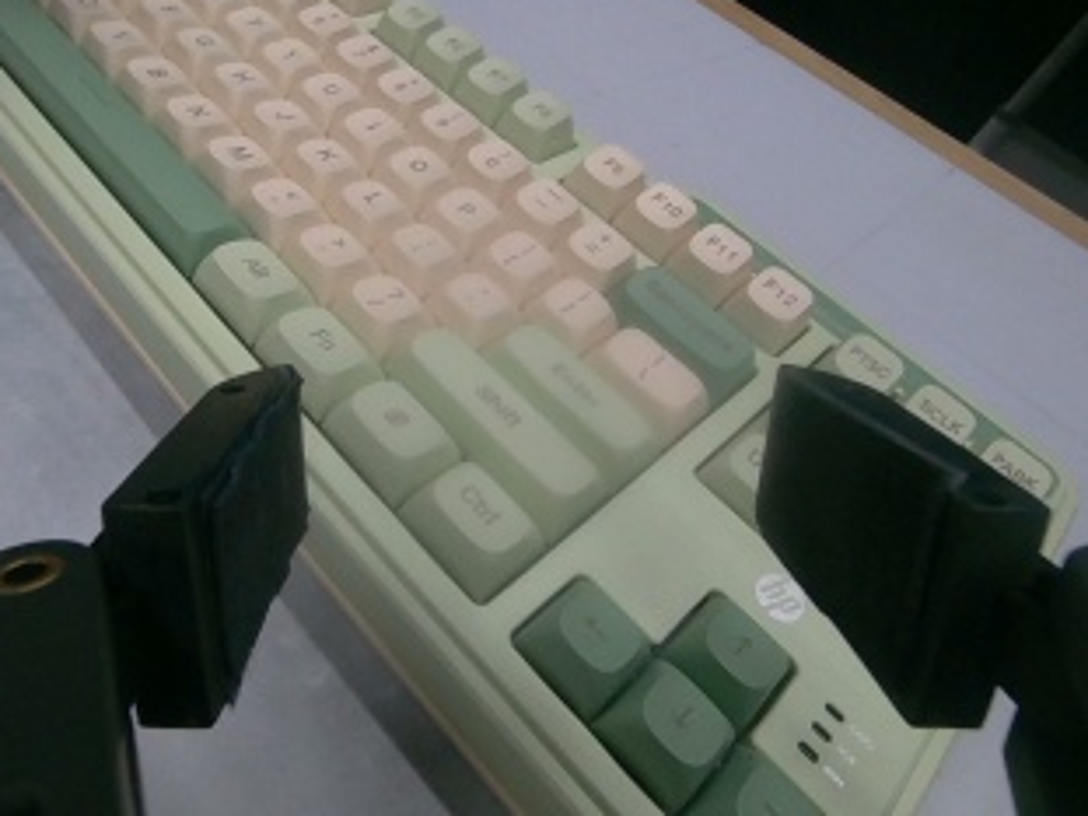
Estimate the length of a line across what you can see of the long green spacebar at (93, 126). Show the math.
True size ≈ 1.8 cm
Edge pixels: (73, 144), (125, 98)
Size in pixels = √((125 - 73)² + (144 - 98)²) = 69 px
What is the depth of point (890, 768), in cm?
13.1
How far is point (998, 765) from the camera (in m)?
0.17
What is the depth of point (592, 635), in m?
0.13
